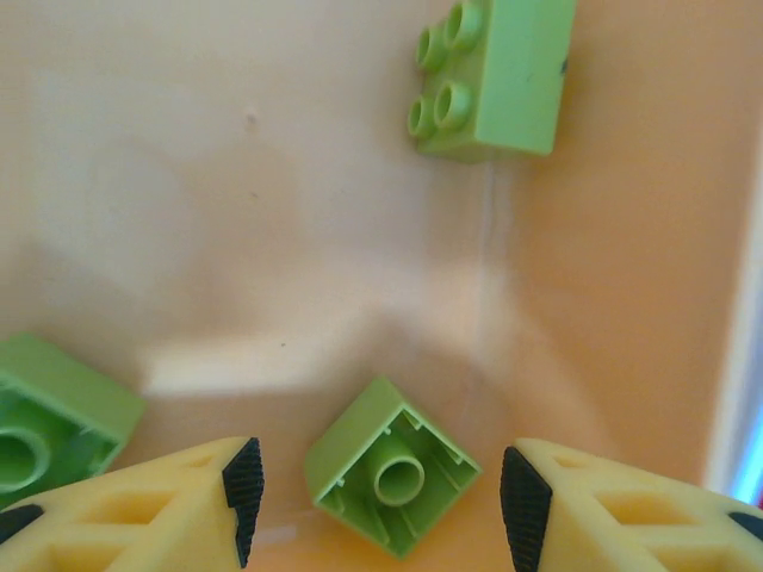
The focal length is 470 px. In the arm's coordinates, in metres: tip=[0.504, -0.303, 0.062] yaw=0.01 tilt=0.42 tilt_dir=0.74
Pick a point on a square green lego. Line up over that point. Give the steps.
Square green lego: pixel (67, 417)
Going straight down, the gripper lands at: (348, 406)
Error right in the image ~ -0.061 m
Error up in the image ~ 0.010 m, after correcting for the viewing angle (in raw pixels, the point is below the landing spot)
Image right, in the arm's axes = (cos(yaw), sin(yaw)) = (cos(0.01), sin(0.01)) = (1.000, 0.010)
Image up, in the arm's axes = (-sin(yaw), cos(yaw)) = (-0.010, 1.000)
Move = error right * image right + error up * image up = -0.061 * (1.000, 0.010) + 0.010 * (-0.010, 1.000) = (-0.061, 0.009) m
New position = tip + move = (0.504, -0.303) + (-0.061, 0.009) = (0.443, -0.294) m
Distance to move = sqrt((-0.061)**2 + 0.009**2) = 0.062 m
Already lined up (within 0.02 m)? 0.062 >= 0.02, so no
